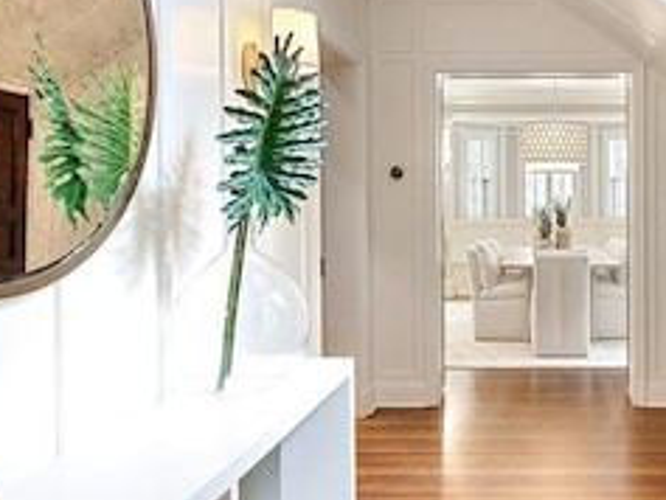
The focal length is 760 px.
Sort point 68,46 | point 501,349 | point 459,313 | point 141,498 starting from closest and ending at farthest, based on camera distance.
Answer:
point 141,498
point 68,46
point 501,349
point 459,313

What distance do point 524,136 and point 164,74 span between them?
8838 millimetres

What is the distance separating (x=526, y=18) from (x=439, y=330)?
2118mm

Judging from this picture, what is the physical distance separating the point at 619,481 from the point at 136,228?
8.15 ft

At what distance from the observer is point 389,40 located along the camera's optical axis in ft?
16.2

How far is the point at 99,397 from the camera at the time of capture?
82.5 inches

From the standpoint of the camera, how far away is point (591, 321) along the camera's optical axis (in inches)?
271

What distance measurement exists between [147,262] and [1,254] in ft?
1.96

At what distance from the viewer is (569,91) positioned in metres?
9.92

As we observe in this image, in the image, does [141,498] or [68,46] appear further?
[68,46]

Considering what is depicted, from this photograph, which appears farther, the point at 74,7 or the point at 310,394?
the point at 310,394

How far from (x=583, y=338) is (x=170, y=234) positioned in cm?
466

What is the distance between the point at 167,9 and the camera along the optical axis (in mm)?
2362

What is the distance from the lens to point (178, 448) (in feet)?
6.15

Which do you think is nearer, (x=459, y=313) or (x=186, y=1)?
(x=186, y=1)

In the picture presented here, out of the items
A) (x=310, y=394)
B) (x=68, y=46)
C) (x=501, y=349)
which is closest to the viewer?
(x=68, y=46)

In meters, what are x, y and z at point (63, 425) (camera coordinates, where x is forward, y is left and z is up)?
(1.95, 0.55, -0.38)

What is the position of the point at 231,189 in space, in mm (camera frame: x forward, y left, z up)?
(2376, 260, 184)

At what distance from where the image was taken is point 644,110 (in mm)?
4516

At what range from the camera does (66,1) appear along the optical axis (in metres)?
1.86

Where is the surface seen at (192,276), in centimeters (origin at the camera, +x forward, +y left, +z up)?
(252, 38, -7)

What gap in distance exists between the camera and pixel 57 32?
184cm

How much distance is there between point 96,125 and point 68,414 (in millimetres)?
661
